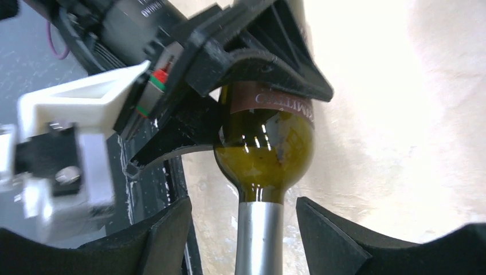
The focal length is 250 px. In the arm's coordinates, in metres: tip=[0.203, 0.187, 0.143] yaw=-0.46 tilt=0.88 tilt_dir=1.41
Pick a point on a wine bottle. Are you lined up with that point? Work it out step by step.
Wine bottle: at (263, 150)
Spot straight below the gripper: (247, 200)
Error right in the image ≈ 0.011 m
Error up in the image ≈ 0.030 m
Image right, in the arm's axes = (cos(yaw), sin(yaw)) = (cos(-0.46), sin(-0.46)) = (0.896, -0.444)
Image up, in the arm's axes = (-sin(yaw), cos(yaw)) = (0.444, 0.896)
Move = error right × image right + error up × image up = 0.011 × (0.896, -0.444) + 0.030 × (0.444, 0.896) = (0.023, 0.022) m
Target = tip + move = (0.203, 0.187) + (0.023, 0.022) = (0.226, 0.209) m
Length of the move = √(0.023² + 0.022²) = 0.032 m
Lined up (within 0.02 m)? 0.032 ≥ 0.02, so no
